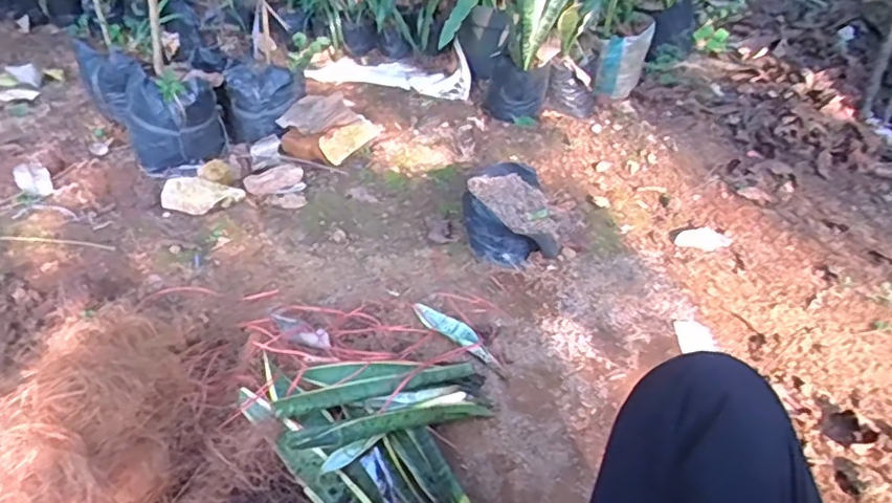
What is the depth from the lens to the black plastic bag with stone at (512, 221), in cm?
118.4
